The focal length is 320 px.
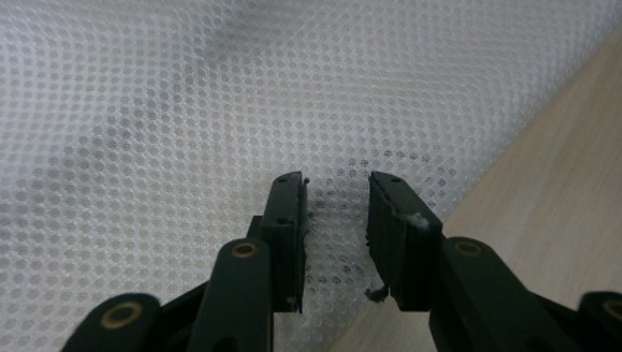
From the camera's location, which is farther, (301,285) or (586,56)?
(586,56)

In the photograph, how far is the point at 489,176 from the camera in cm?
12.8

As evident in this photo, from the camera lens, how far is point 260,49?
126 mm

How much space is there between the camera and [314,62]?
0.419 ft

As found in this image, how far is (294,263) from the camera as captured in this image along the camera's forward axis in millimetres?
72

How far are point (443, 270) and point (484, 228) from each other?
0.07 metres

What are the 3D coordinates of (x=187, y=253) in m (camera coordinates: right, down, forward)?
(-0.038, 0.024, 0.098)

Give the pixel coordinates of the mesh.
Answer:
[220, 94]

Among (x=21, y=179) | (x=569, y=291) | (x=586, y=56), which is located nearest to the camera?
(x=21, y=179)

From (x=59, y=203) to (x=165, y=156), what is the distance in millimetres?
33

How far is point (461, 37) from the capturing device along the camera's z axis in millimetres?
144

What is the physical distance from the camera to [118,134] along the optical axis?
10.3 centimetres

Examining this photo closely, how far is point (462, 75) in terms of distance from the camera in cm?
13.8

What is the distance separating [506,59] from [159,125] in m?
0.15

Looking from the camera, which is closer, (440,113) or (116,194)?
(116,194)

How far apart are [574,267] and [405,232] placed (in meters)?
0.10

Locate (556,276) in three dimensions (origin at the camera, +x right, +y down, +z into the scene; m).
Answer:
(0.093, 0.038, 0.120)

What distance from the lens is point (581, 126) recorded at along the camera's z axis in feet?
0.46
